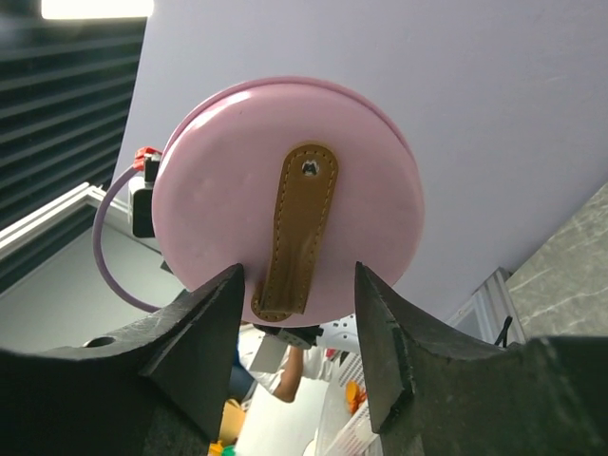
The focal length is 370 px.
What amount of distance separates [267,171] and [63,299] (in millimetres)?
3708

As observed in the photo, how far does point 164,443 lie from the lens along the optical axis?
0.07 metres

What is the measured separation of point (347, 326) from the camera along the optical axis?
57.2 cm

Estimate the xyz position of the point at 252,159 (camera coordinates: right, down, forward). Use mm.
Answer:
(-19, -22, 122)

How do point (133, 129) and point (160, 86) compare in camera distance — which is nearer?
point (160, 86)

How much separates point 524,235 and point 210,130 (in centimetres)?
77.5

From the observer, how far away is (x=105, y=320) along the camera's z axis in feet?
10.50

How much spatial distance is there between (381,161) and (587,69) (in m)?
0.65

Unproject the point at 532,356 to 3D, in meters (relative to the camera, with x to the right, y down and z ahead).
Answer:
(0.020, 0.012, 0.033)

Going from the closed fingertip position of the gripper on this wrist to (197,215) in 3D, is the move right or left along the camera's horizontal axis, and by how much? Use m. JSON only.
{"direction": "left", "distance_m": 0.036}

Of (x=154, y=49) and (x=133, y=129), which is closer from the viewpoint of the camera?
(x=154, y=49)

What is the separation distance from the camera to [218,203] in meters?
0.13

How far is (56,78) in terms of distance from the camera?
253.3 cm

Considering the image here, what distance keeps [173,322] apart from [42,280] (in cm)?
381.1

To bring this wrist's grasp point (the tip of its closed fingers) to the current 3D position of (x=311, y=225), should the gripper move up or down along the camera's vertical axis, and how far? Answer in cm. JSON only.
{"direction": "up", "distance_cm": 1.9}

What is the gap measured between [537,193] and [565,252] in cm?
12.0

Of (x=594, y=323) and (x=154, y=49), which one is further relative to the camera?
(x=154, y=49)

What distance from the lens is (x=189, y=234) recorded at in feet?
0.46

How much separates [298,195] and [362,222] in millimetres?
28

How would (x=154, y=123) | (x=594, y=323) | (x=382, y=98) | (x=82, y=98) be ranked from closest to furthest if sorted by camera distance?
(x=594, y=323), (x=382, y=98), (x=154, y=123), (x=82, y=98)

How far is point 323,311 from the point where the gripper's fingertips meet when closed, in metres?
0.03

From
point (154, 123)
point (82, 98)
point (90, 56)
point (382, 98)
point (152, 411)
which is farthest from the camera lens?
point (82, 98)

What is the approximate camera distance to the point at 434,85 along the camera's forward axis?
0.64m

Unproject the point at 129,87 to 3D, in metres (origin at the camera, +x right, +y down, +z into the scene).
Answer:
(-1.613, -1.228, 3.296)

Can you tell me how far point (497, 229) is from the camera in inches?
29.50

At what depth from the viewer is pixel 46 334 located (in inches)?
115.17

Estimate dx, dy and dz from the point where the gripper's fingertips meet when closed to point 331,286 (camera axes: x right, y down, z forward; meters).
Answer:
(0.014, 0.007, 0.008)
